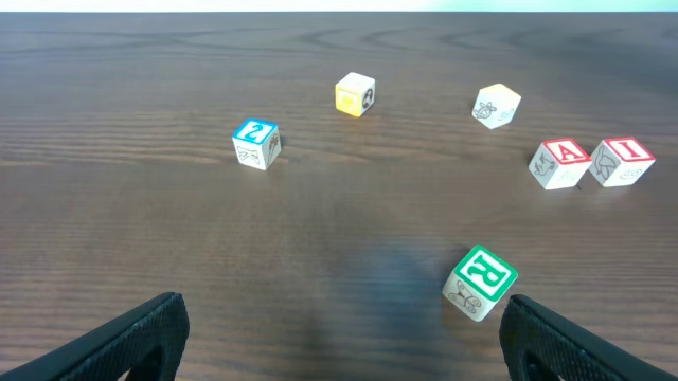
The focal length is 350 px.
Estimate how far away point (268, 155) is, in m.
0.301
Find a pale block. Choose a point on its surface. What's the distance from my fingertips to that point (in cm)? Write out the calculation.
Where the fingertips would meet: pixel (338, 312), depth ≈ 9.5 cm
Pale block: pixel (257, 135), depth ≈ 28.8 cm
Forward = object depth - fingertip depth = 28.8 - 9.5 = 19.3 cm
Right of the fingertips ≈ -6.9 cm
Down from the fingertips ≈ -8.0 cm
Straight-line distance = √(forward² + right² + down²) = √(19.3² + (-6.9)² + (-8.0)²) = 22.0 cm
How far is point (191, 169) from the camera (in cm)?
30.6
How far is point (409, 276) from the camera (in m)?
0.238
